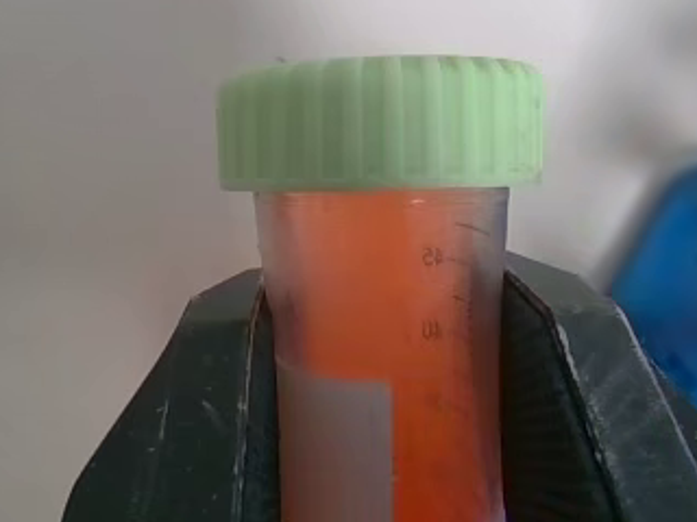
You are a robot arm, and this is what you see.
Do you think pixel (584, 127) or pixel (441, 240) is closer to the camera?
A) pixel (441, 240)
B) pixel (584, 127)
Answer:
A) pixel (441, 240)
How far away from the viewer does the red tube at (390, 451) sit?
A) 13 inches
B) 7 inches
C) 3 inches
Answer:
C) 3 inches
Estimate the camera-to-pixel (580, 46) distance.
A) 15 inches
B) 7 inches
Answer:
B) 7 inches
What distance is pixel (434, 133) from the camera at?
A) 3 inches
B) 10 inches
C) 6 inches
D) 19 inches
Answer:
A) 3 inches
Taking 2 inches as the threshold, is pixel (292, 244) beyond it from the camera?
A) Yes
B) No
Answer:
A) Yes
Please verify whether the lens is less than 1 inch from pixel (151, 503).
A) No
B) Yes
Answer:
A) No
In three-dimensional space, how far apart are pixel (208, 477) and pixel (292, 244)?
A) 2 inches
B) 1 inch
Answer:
B) 1 inch
